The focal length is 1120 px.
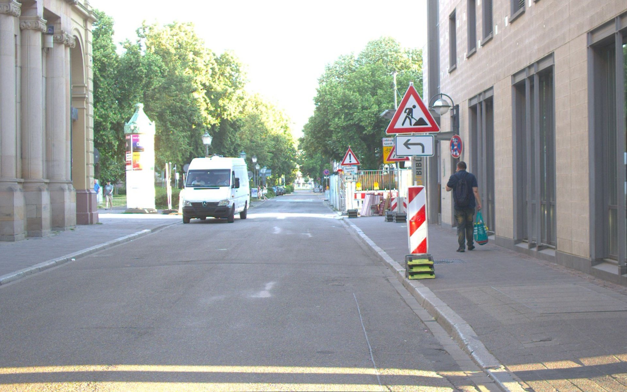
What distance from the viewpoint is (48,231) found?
99.1ft

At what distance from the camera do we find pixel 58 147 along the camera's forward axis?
33169mm

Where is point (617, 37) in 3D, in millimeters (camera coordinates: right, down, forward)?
(4106, -2058, 14994)

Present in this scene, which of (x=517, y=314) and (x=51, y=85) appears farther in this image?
(x=51, y=85)

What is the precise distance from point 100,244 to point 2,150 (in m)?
3.52

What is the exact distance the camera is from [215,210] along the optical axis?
134ft

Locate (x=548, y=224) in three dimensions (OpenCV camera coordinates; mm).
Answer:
(4125, 566, 19504)

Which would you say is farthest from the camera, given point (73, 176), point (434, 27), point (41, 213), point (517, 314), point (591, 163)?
point (434, 27)

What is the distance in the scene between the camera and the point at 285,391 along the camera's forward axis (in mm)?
8275

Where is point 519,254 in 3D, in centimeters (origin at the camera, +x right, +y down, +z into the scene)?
(392, 117, 2114)

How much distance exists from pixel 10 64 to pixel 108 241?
495 centimetres

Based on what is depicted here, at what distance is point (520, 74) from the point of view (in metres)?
21.9

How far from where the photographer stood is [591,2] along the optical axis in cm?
1620

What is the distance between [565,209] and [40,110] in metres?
17.0

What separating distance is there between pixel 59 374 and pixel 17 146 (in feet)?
64.0

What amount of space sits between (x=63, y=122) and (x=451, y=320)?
2304cm

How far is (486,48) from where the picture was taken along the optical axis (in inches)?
1033

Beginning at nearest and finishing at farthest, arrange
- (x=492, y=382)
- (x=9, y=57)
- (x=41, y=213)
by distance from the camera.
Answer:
(x=492, y=382), (x=9, y=57), (x=41, y=213)

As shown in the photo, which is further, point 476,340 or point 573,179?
point 573,179

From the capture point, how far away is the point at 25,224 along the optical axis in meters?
27.5

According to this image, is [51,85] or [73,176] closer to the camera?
[51,85]

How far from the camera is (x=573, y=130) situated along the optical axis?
1738cm

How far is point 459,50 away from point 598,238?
1620cm
